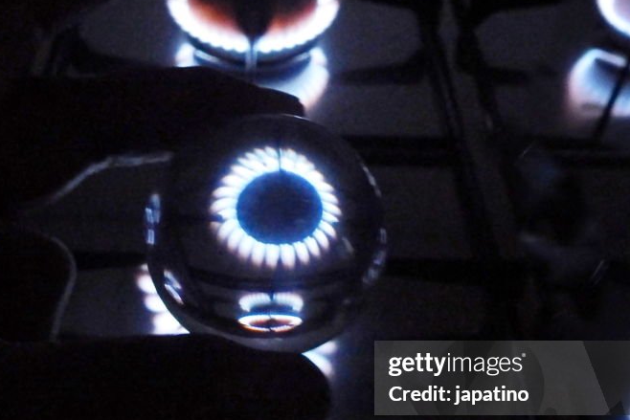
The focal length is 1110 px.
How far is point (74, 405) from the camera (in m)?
0.378
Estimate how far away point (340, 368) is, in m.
0.477
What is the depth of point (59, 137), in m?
0.534
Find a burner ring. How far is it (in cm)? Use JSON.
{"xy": [253, 3], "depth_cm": 57.2}
